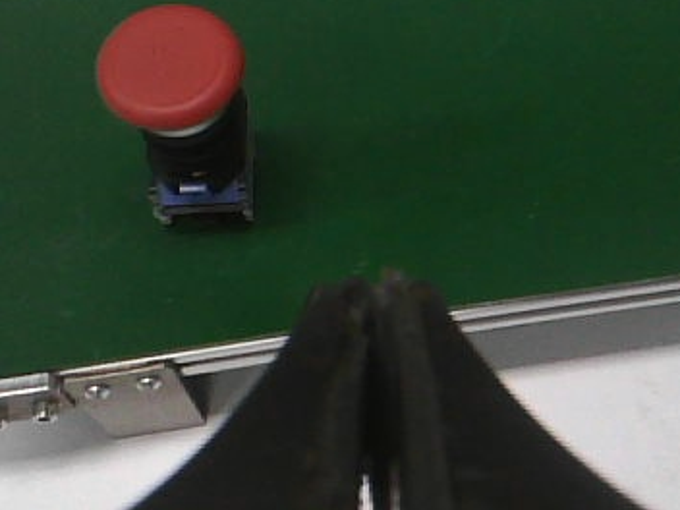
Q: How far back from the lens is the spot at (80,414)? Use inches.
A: 14.1
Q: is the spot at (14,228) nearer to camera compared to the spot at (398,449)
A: no
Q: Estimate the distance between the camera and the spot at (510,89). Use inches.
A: 12.7
